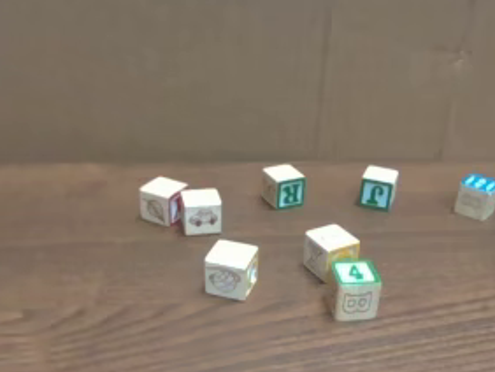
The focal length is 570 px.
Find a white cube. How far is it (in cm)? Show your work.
Position in the image: (234, 257)
Endpoints: (231, 241), (231, 297)
Span in pixels = 297 - 241 = 56 px
Physical span ~ 4.0 cm
Depth = focal length * physical span / span in pixels = 570 * 4.0 / 56 = 40.7 cm
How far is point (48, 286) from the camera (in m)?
0.41
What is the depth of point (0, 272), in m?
0.42
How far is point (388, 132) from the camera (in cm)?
63.9
